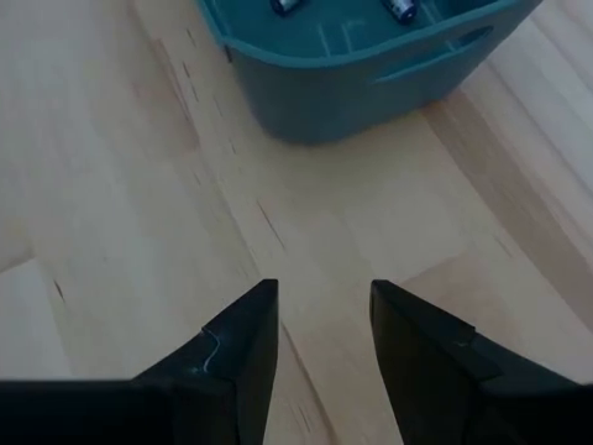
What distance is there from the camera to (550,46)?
0.226 m

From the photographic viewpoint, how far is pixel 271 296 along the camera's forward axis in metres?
0.092

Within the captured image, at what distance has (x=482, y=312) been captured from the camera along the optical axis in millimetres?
181

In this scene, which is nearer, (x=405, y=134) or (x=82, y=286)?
(x=82, y=286)

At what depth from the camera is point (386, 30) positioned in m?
0.223

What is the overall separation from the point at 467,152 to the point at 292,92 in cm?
10.7

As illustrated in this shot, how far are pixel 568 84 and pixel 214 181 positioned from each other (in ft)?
0.640

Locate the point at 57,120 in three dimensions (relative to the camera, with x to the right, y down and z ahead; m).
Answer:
(-0.125, -0.053, 0.205)

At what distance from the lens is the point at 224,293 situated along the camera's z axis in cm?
18.0

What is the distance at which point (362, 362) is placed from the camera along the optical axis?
173 mm

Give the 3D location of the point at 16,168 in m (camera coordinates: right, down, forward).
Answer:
(-0.141, -0.027, 0.197)

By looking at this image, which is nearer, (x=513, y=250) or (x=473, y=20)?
(x=473, y=20)

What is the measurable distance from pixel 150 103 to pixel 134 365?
0.428 feet

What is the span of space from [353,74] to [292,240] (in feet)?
0.266

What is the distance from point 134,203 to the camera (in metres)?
0.192

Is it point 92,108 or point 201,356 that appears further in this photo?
point 92,108

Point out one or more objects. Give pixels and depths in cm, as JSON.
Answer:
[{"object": "teal tray", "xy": [379, 74], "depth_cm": 14.7}]

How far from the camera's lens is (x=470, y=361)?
63mm
